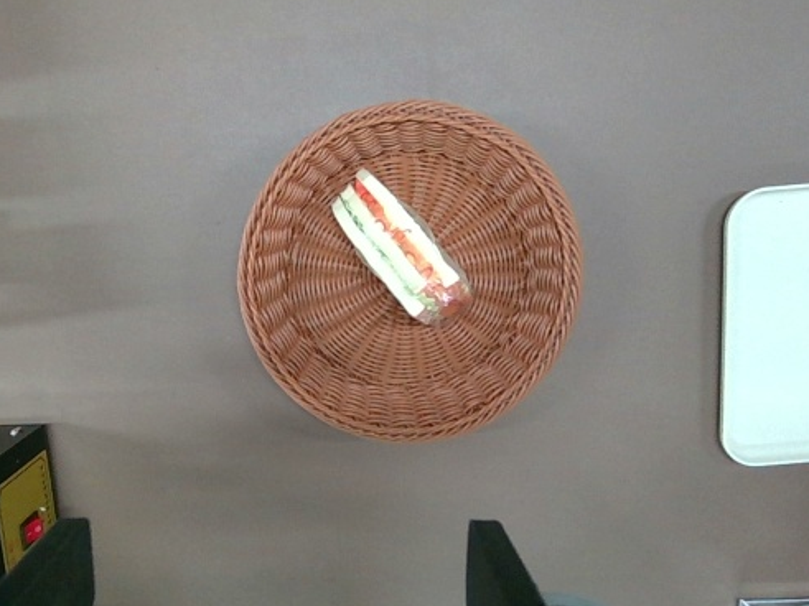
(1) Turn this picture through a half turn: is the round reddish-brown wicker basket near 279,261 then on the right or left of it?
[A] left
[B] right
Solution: [B]
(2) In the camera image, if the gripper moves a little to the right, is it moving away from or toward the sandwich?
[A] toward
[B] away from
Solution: [A]
